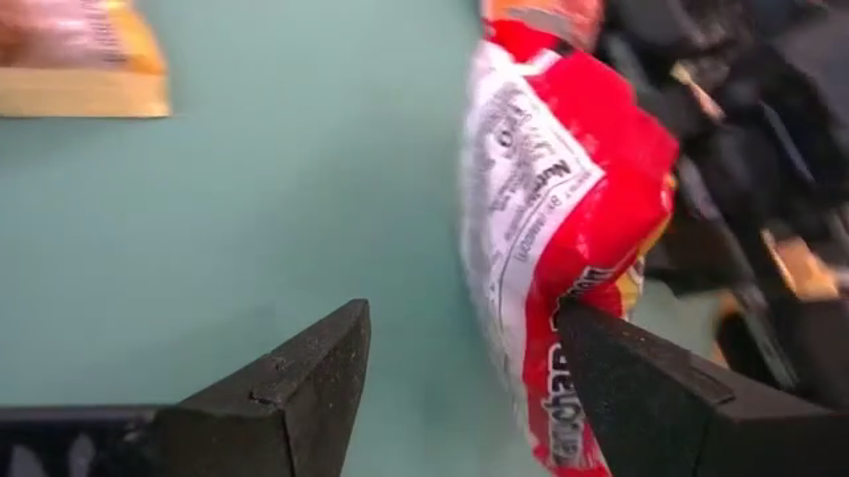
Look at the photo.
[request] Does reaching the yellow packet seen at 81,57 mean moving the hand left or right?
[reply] The yellow packet seen at 81,57? left.
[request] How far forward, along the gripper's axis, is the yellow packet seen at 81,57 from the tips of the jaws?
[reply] That'd be 24 millimeters.
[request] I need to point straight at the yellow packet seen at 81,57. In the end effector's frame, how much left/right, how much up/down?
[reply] The gripper should go 101 millimeters to the left and 63 millimeters up.
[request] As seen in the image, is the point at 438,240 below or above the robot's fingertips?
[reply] In the image, the point at 438,240 is above the robot's fingertips.
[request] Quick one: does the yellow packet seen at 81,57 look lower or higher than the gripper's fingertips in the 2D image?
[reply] The yellow packet seen at 81,57 is higher in the 2D image.
